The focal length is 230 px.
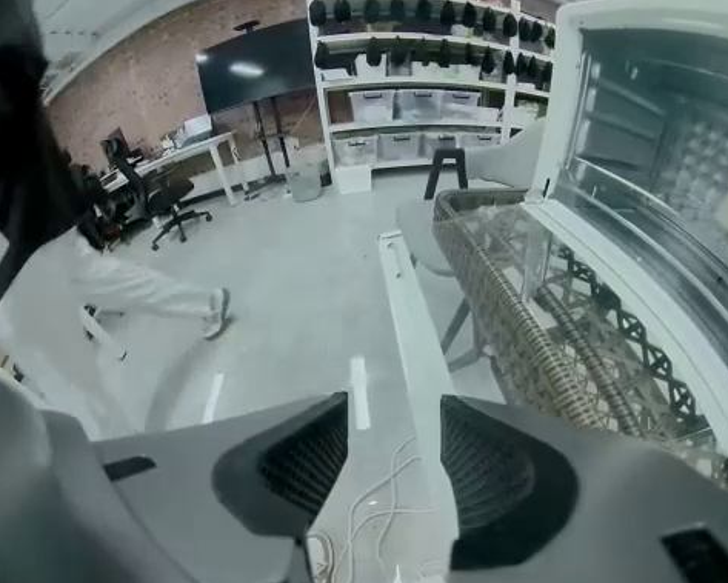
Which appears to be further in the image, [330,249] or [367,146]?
[367,146]

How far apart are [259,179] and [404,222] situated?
112.97 inches

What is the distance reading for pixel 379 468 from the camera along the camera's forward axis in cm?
62.5

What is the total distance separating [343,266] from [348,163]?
1466 millimetres

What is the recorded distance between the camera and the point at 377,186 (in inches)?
88.79

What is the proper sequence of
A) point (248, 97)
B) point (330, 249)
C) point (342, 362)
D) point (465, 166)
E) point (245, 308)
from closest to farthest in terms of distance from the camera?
point (465, 166)
point (342, 362)
point (245, 308)
point (330, 249)
point (248, 97)

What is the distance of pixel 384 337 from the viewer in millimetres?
976

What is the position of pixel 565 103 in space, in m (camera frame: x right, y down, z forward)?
(0.213, -0.207, 0.151)

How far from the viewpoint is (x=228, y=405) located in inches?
32.74

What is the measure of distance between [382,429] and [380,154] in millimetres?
2458

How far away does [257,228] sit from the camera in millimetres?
1907

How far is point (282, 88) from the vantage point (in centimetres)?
179.6

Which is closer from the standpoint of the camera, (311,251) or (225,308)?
(225,308)

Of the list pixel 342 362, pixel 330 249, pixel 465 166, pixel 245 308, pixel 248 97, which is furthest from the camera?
pixel 248 97

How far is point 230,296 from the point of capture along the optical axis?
1.309 m

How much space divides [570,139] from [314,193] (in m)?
2.311

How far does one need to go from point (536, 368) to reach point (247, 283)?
1502 millimetres

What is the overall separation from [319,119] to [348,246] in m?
1.993

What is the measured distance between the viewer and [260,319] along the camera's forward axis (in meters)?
1.146

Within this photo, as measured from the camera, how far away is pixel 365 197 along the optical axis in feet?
6.816

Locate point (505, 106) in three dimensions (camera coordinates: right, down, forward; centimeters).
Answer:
(151.3, -207.0, 185.5)

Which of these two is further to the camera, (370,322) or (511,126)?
(511,126)

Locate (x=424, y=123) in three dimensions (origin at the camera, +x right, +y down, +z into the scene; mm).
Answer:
(567, -1704, 1980)
